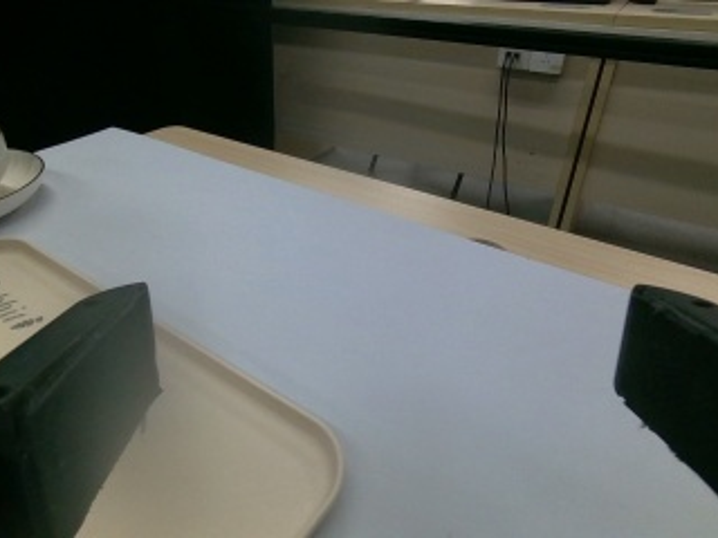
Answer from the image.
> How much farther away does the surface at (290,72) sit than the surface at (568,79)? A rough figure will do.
approximately 43cm
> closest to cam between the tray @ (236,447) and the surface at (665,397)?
the surface at (665,397)
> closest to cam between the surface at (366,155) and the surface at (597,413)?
the surface at (597,413)
